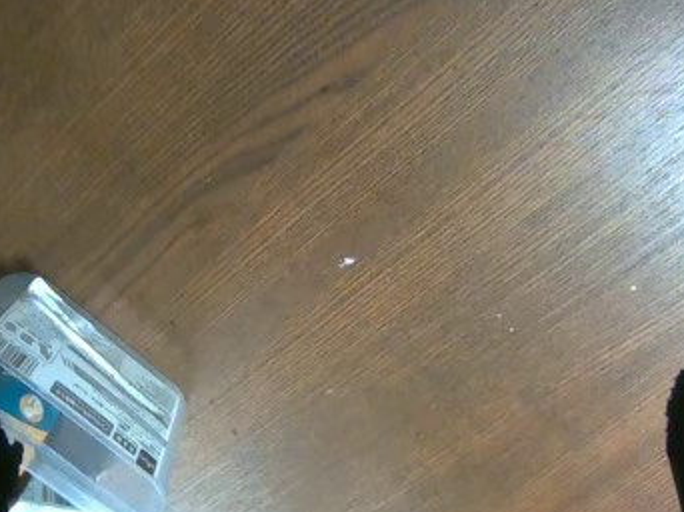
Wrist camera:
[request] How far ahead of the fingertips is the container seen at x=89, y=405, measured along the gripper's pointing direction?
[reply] 13.4 centimetres
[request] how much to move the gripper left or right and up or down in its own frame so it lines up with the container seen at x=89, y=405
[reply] Left by 9.2 centimetres, down by 12.6 centimetres
